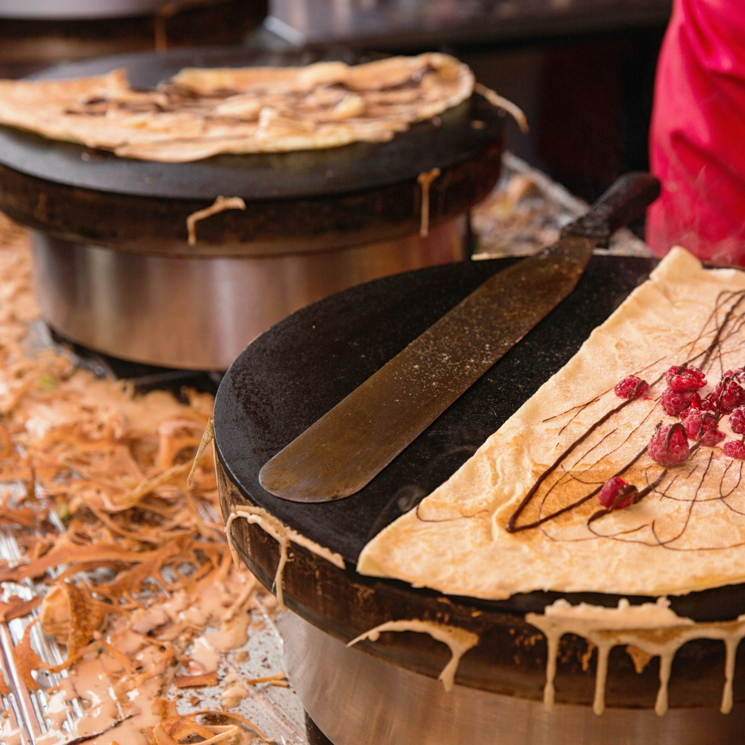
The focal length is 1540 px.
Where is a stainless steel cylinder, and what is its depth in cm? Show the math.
Pixel: (206, 293)
Edges: (41, 310), (464, 256)
Size in pixels = √((464 − 41)² + (310 − 256)²) = 426 px
True size ≈ 31.3 cm
Depth = focal length × true size / size in pixels = 1540 × 31.3 / 426 = 113.2 cm
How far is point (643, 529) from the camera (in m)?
0.745
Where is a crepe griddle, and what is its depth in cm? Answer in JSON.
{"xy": [511, 652], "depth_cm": 70.3}
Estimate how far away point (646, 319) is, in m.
0.937
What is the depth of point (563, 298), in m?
0.958
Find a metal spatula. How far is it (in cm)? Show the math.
Pixel: (446, 361)
Edges: (285, 498), (654, 180)
Size in pixels = √((654 − 285)² + (498 − 180)²) = 487 px
True size ≈ 27.5 cm
Depth = focal length × true size / size in pixels = 1540 × 27.5 / 487 = 87.0 cm
